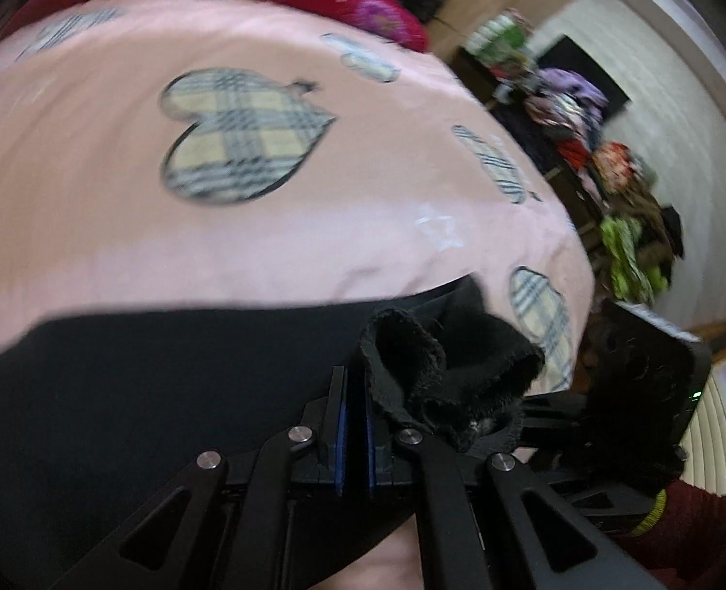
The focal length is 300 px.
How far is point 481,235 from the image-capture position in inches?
14.34

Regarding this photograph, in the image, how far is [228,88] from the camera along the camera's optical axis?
0.25 metres

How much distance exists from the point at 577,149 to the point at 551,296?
1599 millimetres

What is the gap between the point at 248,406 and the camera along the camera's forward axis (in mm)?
143

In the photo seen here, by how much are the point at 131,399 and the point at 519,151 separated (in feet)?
3.25

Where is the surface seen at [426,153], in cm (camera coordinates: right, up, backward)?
(9.4, 20.7, -39.8)

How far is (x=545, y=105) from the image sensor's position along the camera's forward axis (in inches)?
50.27

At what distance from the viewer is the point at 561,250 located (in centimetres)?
54.0

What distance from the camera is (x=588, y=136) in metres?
1.23

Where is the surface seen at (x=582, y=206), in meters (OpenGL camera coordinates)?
(1.438, 0.588, -1.501)

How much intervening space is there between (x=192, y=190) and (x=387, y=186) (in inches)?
7.75

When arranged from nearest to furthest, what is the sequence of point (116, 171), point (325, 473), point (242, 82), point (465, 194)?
point (325, 473), point (116, 171), point (242, 82), point (465, 194)

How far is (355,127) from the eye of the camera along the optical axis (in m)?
0.33

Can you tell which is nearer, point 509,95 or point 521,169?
point 521,169

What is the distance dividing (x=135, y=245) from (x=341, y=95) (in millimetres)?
347

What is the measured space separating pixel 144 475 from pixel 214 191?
0.19m

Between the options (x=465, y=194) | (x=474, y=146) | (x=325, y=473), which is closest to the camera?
(x=325, y=473)

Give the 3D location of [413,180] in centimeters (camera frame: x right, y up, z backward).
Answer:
(6.1, 13.7, -33.8)

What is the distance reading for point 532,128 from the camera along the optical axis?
145.0 centimetres

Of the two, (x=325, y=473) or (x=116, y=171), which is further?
(x=116, y=171)

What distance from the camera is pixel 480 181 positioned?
458mm

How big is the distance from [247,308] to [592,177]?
2.05m

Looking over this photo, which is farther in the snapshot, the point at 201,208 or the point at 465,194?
the point at 465,194
